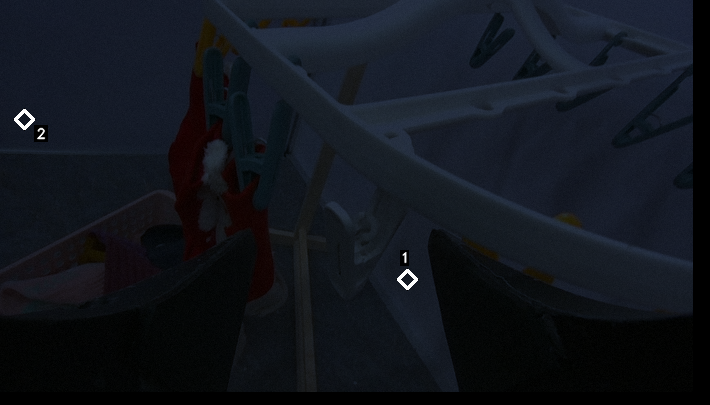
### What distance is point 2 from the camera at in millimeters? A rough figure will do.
650

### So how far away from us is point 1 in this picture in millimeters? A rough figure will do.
604

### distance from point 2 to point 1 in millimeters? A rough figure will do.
759

